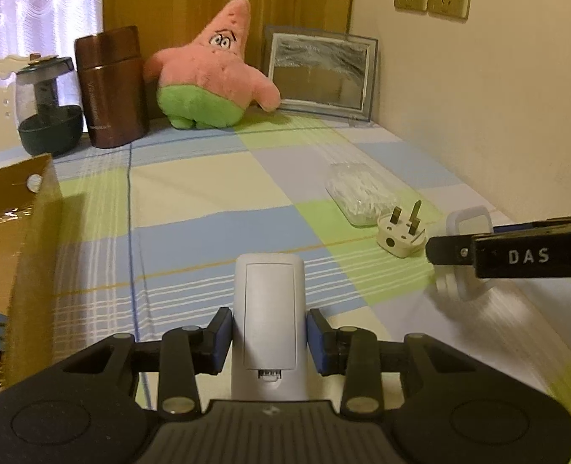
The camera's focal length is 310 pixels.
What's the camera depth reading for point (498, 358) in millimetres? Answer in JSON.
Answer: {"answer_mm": 197}
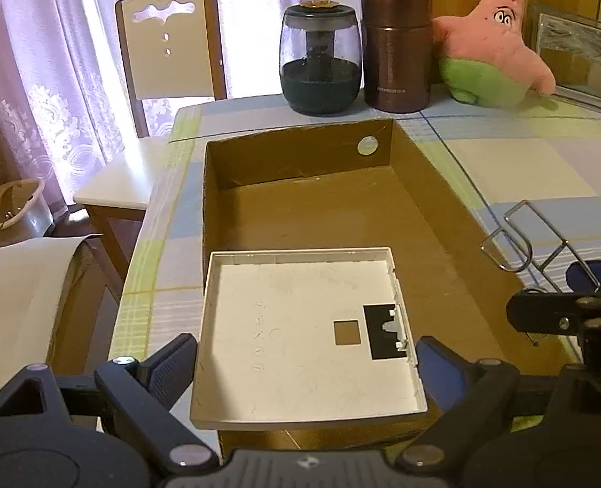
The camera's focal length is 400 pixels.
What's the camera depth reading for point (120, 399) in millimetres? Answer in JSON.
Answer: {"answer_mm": 76}
